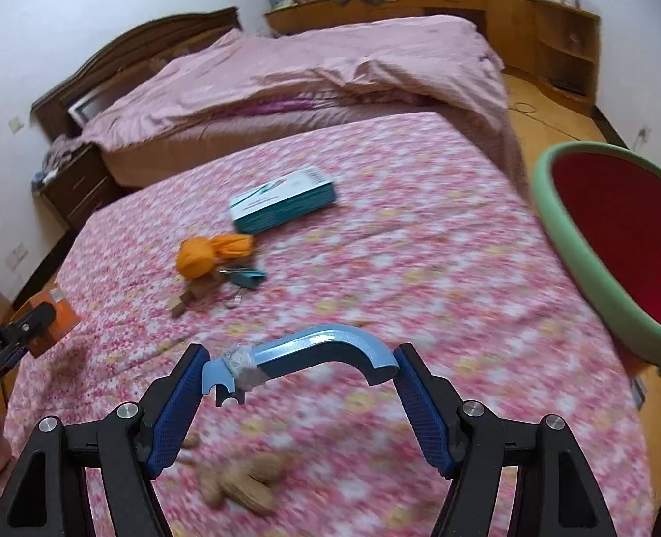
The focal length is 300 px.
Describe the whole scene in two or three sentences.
A gripper with black fingers and blue pads holds a curved blue plastic piece over a surface covered in pink floral cloth. Peanuts, a teal-and-white box, an orange bundle and a few other small items lie on the cloth. Behind it are a bed with pink bedding and wooden furniture, and a round container with a green rim and red interior stands at the right.

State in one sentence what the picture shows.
The picture shows a gripper holding a blue curved object above a floral-covered table with scattered small items in a bedroom.

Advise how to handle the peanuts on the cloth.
Pinch gently to avoid cracking the shells.

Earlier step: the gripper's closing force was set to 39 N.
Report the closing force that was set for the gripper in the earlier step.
The gripper's closing force was set to 39 N.

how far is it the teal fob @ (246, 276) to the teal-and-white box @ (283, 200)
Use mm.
69 mm

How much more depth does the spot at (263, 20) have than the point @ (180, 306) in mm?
2224 mm

